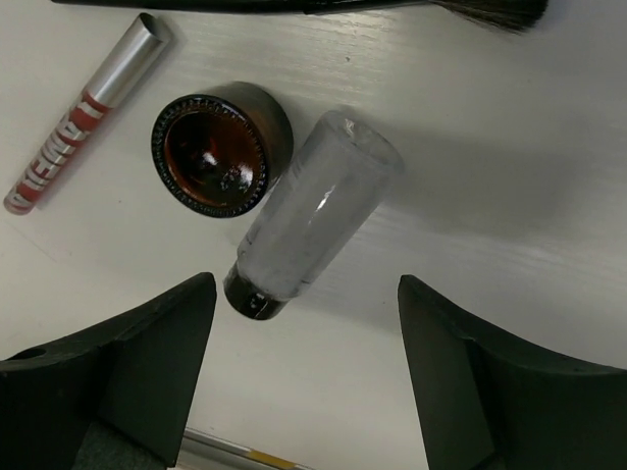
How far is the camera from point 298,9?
5.21 inches

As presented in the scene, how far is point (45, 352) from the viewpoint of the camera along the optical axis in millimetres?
78

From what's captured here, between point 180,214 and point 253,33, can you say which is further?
point 180,214

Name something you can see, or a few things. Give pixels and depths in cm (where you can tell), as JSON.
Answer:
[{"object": "grey cylinder", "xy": [314, 206], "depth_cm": 14.0}, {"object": "silver tube", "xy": [83, 117], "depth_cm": 16.7}, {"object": "brown pot", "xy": [221, 148], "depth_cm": 13.9}, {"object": "brush", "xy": [292, 0]}]

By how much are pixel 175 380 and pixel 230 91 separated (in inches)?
3.82

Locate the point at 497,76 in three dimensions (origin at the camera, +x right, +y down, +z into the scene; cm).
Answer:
(6.2, -5.3, 13.3)

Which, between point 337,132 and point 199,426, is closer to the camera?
point 337,132

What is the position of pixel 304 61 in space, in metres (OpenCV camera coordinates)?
(-0.003, -0.064, 0.146)

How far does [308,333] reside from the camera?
211 millimetres

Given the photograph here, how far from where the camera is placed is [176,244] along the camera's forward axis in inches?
8.01

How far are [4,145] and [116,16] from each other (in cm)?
9.8

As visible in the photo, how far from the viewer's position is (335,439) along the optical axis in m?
0.25

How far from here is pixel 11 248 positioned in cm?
23.7

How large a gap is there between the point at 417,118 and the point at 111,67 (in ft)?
0.39

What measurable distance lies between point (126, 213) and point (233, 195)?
8.6cm

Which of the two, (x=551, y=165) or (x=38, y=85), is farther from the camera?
(x=38, y=85)

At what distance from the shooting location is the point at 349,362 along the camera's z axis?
21.4cm

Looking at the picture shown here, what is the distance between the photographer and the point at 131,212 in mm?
201
